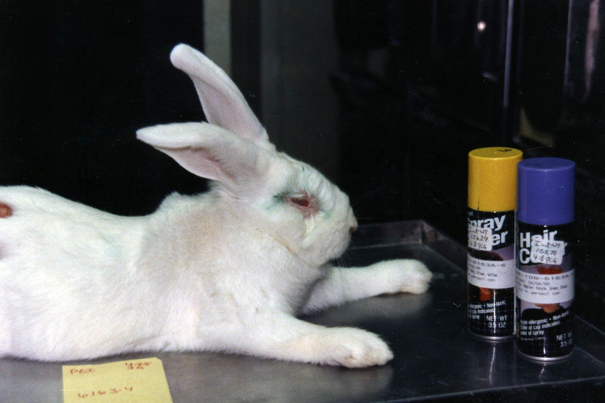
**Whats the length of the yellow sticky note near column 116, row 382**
7.3cm

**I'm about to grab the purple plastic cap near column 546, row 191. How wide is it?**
3.8cm

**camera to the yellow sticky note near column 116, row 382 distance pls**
90.1cm

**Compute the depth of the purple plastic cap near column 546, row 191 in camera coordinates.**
87.7cm

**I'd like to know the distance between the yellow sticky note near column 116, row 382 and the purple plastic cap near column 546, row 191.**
32.4cm

